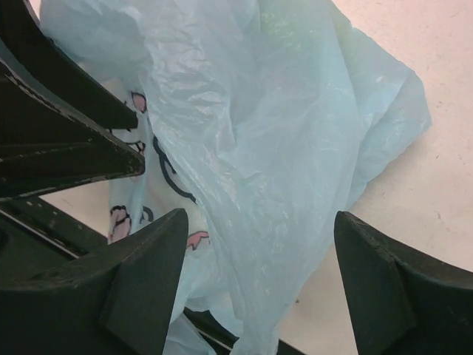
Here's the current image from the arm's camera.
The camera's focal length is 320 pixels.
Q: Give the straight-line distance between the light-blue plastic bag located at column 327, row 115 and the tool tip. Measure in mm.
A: 131
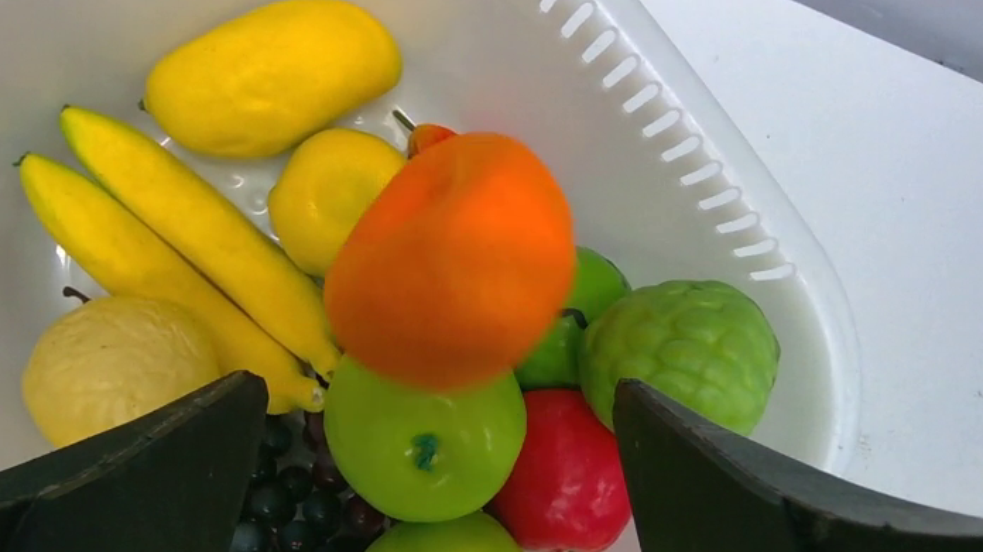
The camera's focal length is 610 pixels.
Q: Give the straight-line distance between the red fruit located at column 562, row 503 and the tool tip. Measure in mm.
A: 126
